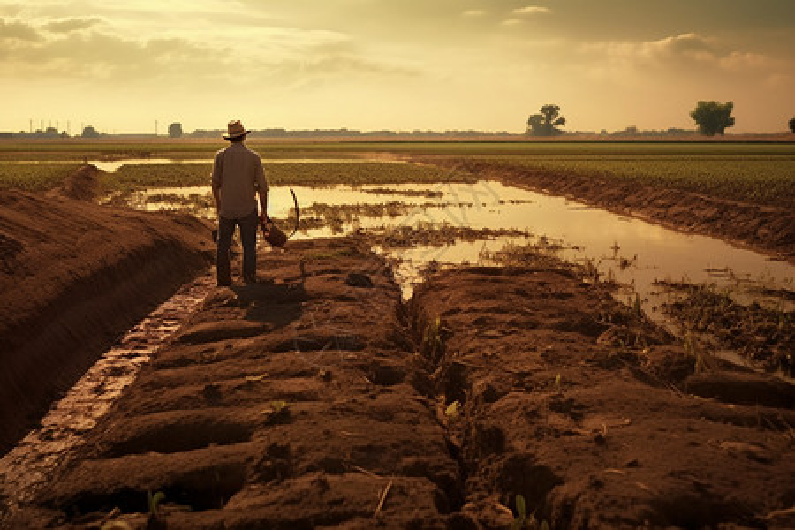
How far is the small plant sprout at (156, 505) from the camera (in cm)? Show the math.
Edges: (156, 491), (157, 517)
Actual size ≈ 12.9 cm
Size in the image = sqrt((157 - 156)^2 + (517 - 491)^2) = 26 px
Focal length ≈ 610 px
Distance = focal length * actual size / size in the image = 610 * 12.9 / 26 = 302.7 cm
